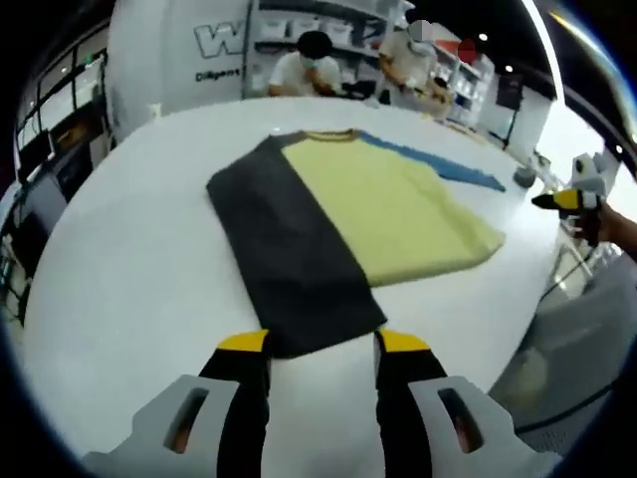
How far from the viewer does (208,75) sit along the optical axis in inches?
62.78

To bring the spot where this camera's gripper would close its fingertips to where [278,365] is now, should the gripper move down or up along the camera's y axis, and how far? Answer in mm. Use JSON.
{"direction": "down", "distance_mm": 33}

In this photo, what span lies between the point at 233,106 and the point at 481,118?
520.9cm

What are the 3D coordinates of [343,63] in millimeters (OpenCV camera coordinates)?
(269, -2377, 2095)

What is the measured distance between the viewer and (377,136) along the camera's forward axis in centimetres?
50.7

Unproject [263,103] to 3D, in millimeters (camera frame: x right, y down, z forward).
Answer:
(-260, -588, 743)

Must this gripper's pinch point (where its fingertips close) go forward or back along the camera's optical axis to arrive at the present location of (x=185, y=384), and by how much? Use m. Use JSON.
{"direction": "back", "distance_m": 0.074}

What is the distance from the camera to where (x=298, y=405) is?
103mm

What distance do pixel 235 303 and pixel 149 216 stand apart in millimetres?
179

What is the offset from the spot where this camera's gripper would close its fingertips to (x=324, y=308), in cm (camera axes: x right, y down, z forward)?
(0.3, -0.1, 2.6)

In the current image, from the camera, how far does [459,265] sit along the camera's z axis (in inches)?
8.06

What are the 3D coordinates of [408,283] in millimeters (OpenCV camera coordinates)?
(79, 40, 183)

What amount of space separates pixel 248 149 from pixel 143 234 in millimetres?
244

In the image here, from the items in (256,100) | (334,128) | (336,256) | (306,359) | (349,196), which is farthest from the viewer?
(256,100)

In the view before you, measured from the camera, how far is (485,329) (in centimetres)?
15.0

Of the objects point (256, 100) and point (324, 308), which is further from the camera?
point (256, 100)

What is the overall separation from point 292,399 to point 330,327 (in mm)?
60

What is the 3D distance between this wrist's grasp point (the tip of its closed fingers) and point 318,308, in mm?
25

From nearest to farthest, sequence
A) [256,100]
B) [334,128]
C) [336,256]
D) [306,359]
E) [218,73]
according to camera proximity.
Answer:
[306,359] → [336,256] → [334,128] → [256,100] → [218,73]

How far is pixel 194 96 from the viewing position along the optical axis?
5.525 feet

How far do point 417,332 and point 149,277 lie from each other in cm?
24.2

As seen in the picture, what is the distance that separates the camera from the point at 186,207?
0.219 m

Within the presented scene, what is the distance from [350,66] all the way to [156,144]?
288.5 centimetres

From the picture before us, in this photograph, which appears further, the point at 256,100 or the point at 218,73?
the point at 218,73

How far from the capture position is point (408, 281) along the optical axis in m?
0.185

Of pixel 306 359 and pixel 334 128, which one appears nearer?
pixel 306 359

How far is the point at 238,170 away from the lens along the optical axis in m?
0.254
